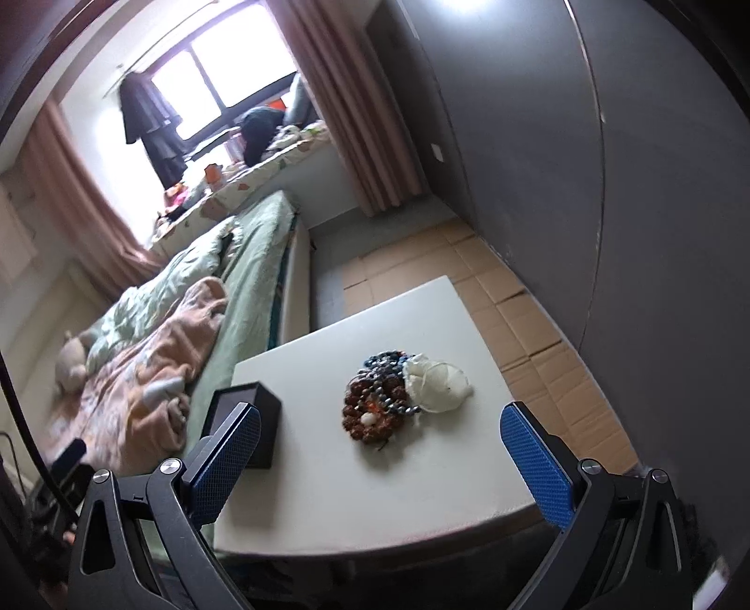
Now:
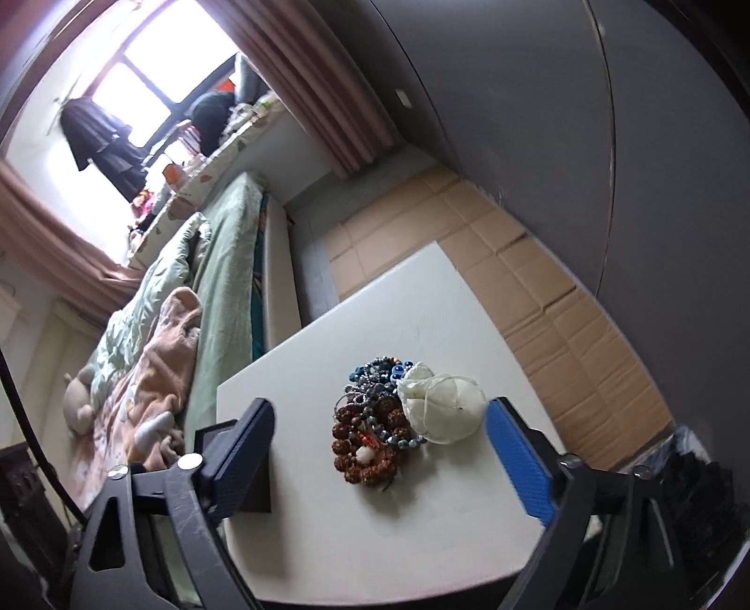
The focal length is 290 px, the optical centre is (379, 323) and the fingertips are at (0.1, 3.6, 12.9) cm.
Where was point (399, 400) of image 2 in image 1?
[402, 378]
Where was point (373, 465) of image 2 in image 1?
[374, 426]
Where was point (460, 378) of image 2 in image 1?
[451, 366]
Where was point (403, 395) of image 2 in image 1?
[407, 373]
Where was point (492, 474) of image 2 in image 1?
[470, 439]
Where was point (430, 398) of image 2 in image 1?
[427, 377]
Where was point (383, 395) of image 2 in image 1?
[390, 375]
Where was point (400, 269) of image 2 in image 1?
[415, 292]
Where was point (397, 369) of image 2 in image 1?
[403, 358]
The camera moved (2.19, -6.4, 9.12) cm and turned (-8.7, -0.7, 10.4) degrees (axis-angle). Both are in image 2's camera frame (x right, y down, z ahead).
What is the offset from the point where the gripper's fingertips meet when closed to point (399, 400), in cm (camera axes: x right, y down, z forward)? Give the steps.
Same point in image 1: (402, 378)
Lens distortion: small
With the camera's turn undone = (402, 378) rotated by (8.7, 0.7, -10.4) degrees = (411, 328)
Shift in y = 328 - 400 = -72 px
Pixels from centre = 328 - 323 = 5 px
Depth = (focal length × move down - pixels from centre × move ahead) / shift = (290 × (-6.4) - 5 × 9.12) / (-72) = (-1856 - 45.6) / (-72) = -1901.6 / (-72) = 26.4 cm
Right of the camera ≈ 1.9 cm
Down from the camera ≈ 7.2 cm
Offset = (right, down, depth) - fingertips = (1.9, 7.2, 26.4) - (0.1, 3.6, 12.9) = (1.8, 3.6, 13.5) cm
Between the fingers? no
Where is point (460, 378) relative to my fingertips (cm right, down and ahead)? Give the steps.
Same point in image 1: (451, 366)
Lens distortion: small
With the camera's turn undone = (451, 366) rotated by (8.7, 0.7, -10.4) degrees = (457, 308)
Shift in y = 308 - 378 = -70 px
Pixels from centre = 308 - 323 = -15 px
Depth = (focal length × move down - pixels from centre × move ahead) / shift = (290 × (-6.4) - (-15) × 9.12) / (-70) = (-1856 - (-136.8)) / (-70) = -1719.2 / (-70) = 24.6 cm
Right of the camera ≈ 7.2 cm
Down from the camera ≈ 4.9 cm
Offset = (right, down, depth) - fingertips = (7.2, 4.9, 24.6) - (0.1, 3.6, 12.9) = (7.1, 1.3, 11.7) cm
Between the fingers? no
